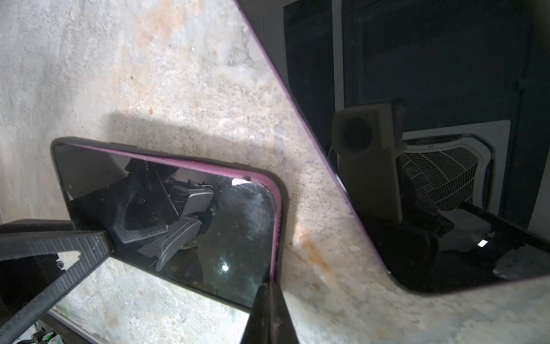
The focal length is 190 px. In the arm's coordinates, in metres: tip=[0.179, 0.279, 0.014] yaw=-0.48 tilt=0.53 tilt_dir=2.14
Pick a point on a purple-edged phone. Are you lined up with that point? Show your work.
Purple-edged phone: at (166, 214)
Where the gripper would land: (272, 281)
Offset right in the image ≈ -0.058 m
Offset up in the image ≈ 0.032 m
Image right, in the arm's axes = (cos(yaw), sin(yaw)) = (cos(-0.48), sin(-0.48)) = (0.887, -0.462)
Image up, in the arm's axes = (-sin(yaw), cos(yaw)) = (0.462, 0.887)
Move = offset right × image right + offset up × image up = -0.058 × (0.887, -0.462) + 0.032 × (0.462, 0.887) = (-0.037, 0.055) m
Goal = tip + move = (0.179, 0.279) + (-0.037, 0.055) = (0.142, 0.334) m
Length of the move = √((-0.037)² + 0.055²) = 0.066 m
Lined up (within 0.02 m)? 0.066 ≥ 0.02, so no
